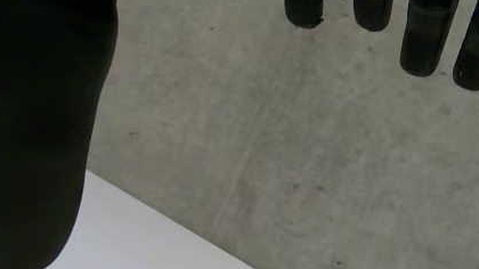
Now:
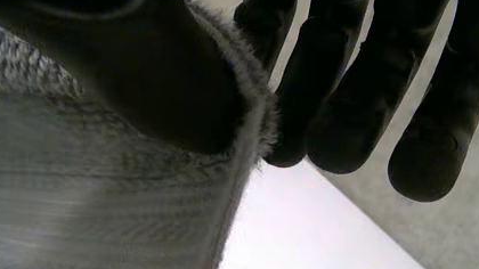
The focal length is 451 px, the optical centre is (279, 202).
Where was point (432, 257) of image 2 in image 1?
out of view
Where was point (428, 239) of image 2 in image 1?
out of view
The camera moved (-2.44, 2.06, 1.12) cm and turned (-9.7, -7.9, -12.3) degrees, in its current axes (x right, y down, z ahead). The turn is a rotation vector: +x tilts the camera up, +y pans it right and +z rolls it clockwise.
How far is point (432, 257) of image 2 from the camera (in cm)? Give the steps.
In image 1: out of view, so can't triangulate
Estimated depth: about 67.6 cm
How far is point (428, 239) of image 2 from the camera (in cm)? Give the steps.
In image 1: out of view, so can't triangulate
Estimated depth: about 67.6 cm
